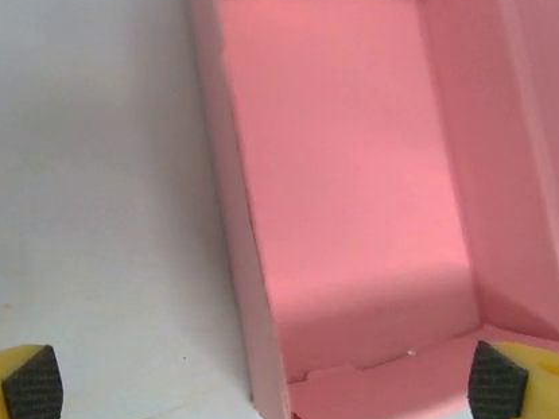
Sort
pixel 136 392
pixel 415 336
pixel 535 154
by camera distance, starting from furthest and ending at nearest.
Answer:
1. pixel 415 336
2. pixel 535 154
3. pixel 136 392

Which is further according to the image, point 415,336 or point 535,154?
point 415,336

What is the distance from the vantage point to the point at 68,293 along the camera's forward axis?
6.02 inches

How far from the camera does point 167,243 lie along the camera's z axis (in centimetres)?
17.0

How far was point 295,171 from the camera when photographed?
19.2 centimetres

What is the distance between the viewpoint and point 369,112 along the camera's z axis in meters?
0.208

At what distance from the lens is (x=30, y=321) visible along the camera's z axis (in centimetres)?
14.7

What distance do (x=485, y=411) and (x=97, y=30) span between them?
0.151 metres

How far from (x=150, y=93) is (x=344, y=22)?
0.084 meters

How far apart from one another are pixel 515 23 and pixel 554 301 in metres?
0.099

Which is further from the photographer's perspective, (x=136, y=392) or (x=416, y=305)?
(x=416, y=305)

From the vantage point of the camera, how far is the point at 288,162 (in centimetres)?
19.1

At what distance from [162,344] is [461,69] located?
0.151 metres

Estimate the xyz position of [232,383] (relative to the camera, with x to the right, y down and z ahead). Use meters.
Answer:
(-0.015, 0.056, 0.175)

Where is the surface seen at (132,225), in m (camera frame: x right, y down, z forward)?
(-0.046, 0.005, 0.165)

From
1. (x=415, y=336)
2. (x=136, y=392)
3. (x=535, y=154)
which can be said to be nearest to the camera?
(x=136, y=392)

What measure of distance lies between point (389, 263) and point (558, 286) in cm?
5.8

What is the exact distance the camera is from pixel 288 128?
0.193 meters

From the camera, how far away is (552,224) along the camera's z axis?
188 mm

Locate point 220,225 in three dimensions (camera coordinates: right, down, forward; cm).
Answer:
(-2.0, 0.5, 17.9)

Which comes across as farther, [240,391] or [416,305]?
[416,305]

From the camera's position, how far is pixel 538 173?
189 mm
